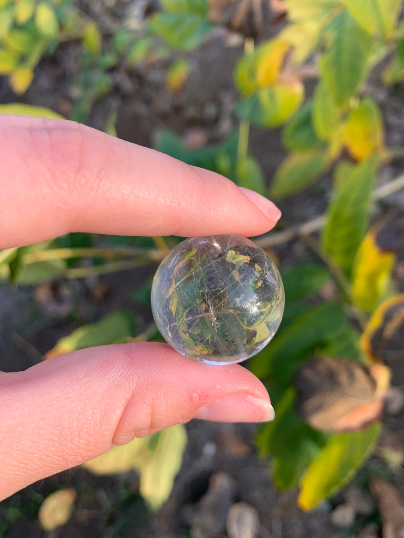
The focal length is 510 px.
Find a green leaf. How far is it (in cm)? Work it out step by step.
Position in the image: (349, 214)
Edges: (337, 262), (371, 157)
Apparent size = √((371 − 337)² + (262 − 157)²) = 110 px
Actual size ≈ 5.7 cm
Distance = focal length × actual size / apparent size = 510 × 5.7 / 110 = 26.4 cm
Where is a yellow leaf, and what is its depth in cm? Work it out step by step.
Position in the image: (371, 272)
Edges: (367, 311), (376, 229)
Apparent size = √((376 − 367)² + (311 − 229)²) = 82 px
Actual size ≈ 4.1 cm
Distance = focal length × actual size / apparent size = 510 × 4.1 / 82 = 25.5 cm
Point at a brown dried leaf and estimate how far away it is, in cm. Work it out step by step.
Position in the image: (340, 394)
Edges: (297, 396), (386, 390)
Apparent size = √((386 − 297)² + (396 − 390)²) = 89 px
Actual size ≈ 4.2 cm
Distance = focal length × actual size / apparent size = 510 × 4.2 / 89 = 24.1 cm
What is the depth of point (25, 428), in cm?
18.9
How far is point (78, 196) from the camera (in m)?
0.201
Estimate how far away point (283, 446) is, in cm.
27.9
